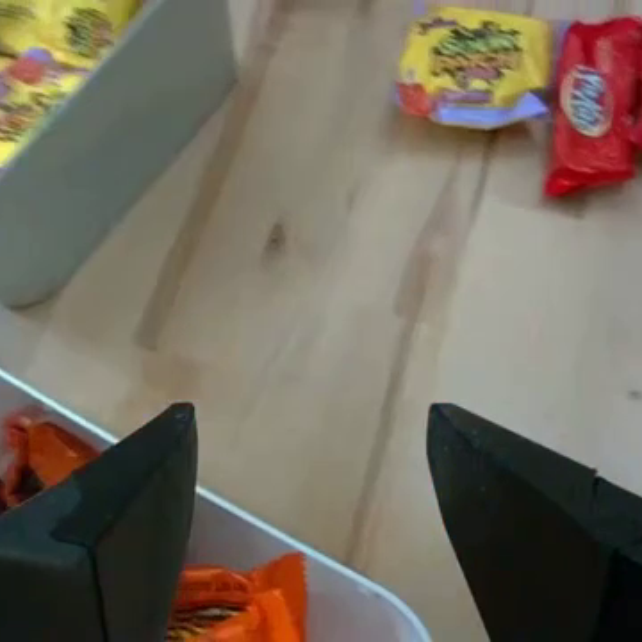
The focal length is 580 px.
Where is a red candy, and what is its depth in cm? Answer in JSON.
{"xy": [591, 154], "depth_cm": 24.2}
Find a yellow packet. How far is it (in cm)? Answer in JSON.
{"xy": [477, 52], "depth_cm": 27.0}
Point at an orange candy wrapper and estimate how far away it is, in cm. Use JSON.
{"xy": [234, 607], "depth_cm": 20.1}
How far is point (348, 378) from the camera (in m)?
0.24
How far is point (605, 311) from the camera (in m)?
0.23
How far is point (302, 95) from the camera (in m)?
0.29
